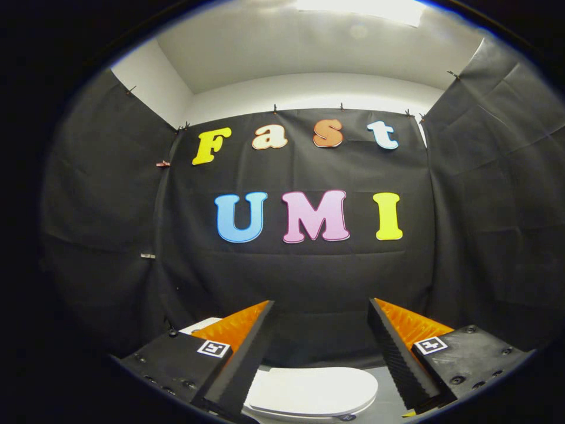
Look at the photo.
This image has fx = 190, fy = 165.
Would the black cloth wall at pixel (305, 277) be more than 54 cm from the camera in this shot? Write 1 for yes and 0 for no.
1
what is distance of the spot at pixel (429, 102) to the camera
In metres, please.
Close to 1.657 m.
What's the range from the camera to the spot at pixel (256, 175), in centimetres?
Somewhere near 116.7 cm.
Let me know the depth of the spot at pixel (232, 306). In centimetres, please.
Close to 92.2 cm.
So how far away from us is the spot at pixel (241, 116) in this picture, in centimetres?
Somewhere near 145.0 cm.
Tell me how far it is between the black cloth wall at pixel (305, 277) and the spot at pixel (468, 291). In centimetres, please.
It's about 87.3 cm.
